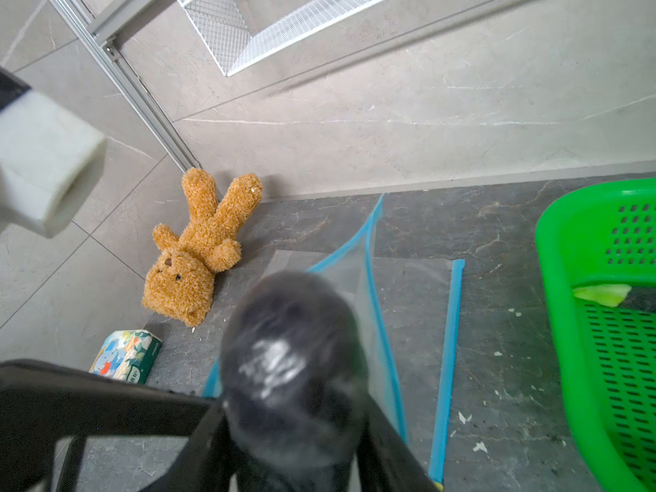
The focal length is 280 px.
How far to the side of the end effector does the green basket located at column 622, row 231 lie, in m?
0.314m right
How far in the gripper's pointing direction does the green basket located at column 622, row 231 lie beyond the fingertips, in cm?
18.6cm
